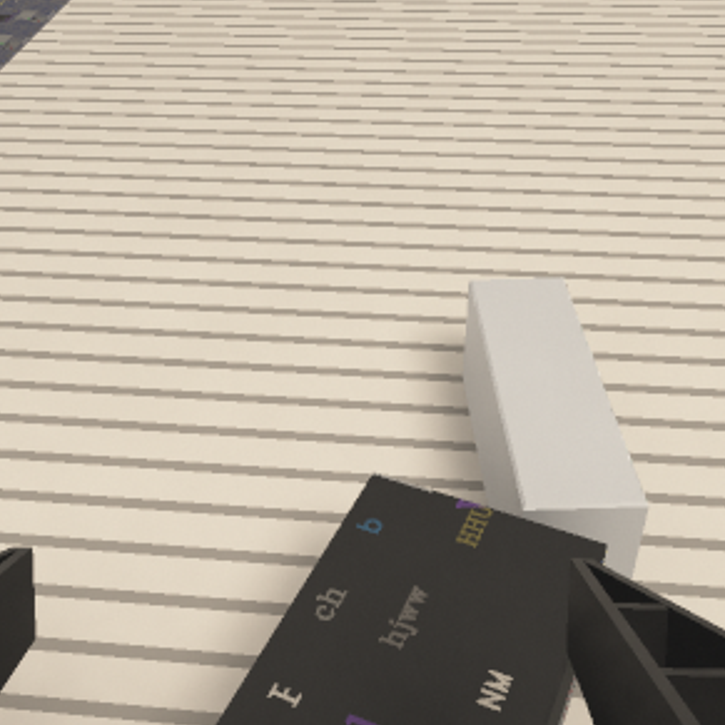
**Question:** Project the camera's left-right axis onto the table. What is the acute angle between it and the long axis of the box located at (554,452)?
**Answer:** 88 degrees

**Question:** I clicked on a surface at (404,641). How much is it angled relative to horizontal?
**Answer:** 0 degrees

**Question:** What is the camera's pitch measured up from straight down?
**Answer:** 52 degrees

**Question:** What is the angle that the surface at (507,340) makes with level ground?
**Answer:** 0 degrees

